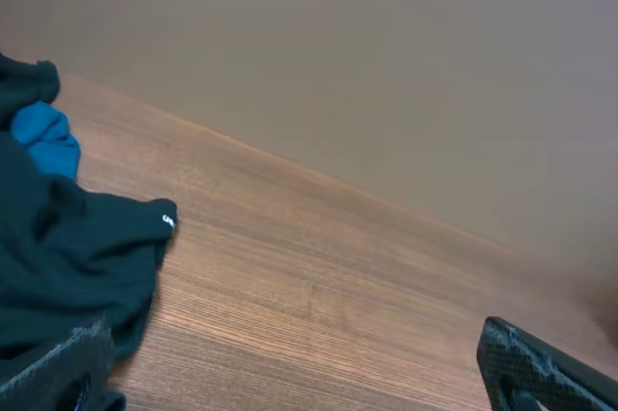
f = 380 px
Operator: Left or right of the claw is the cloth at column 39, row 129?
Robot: left
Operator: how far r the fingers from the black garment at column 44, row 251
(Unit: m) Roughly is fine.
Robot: 0.25 m
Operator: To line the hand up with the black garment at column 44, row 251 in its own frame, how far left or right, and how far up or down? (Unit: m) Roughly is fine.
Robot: left 0.18 m, down 0.08 m
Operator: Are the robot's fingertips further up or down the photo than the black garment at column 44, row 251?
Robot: down
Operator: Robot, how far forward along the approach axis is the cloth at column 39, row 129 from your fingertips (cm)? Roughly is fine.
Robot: 31 cm
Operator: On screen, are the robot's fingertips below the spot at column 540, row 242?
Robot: yes
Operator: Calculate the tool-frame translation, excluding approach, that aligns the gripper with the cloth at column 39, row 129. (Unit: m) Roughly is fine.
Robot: left 0.27 m, down 0.03 m
